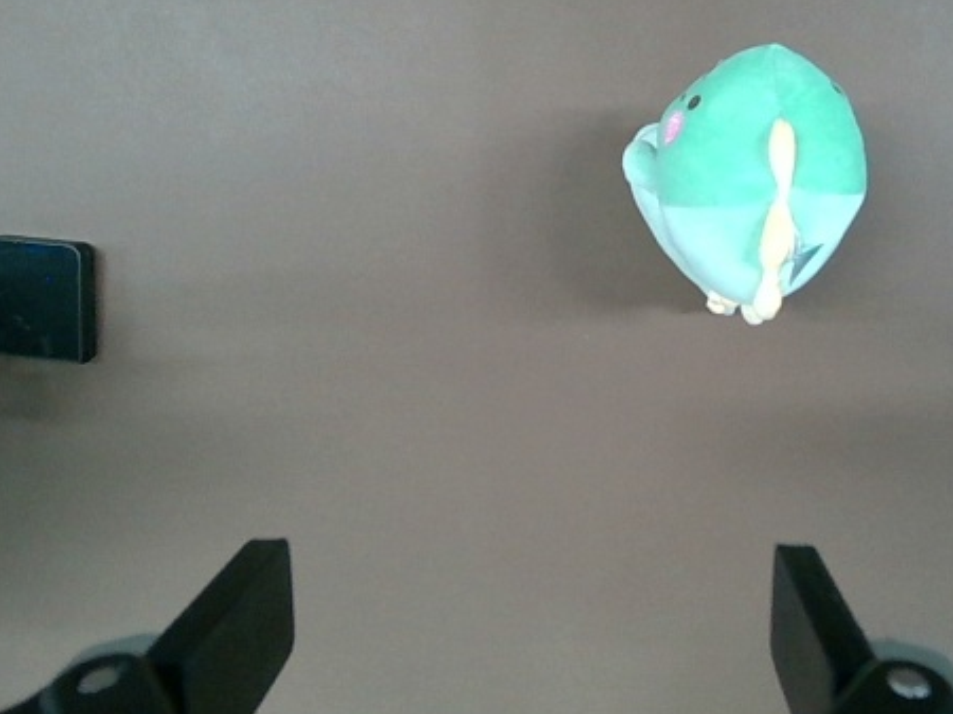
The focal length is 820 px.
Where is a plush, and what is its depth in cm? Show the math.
Pixel: (746, 176)
Opposite edges: (684, 94), (826, 259)
Size in pixels = √((826 - 684)² + (259 - 94)²) = 218 px
Real size ≈ 10.9 cm
Distance = focal length × real size / size in pixels = 820 × 10.9 / 218 = 41.0 cm
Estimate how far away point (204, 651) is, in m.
0.116
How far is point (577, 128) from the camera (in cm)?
54.8
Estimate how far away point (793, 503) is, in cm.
58.3
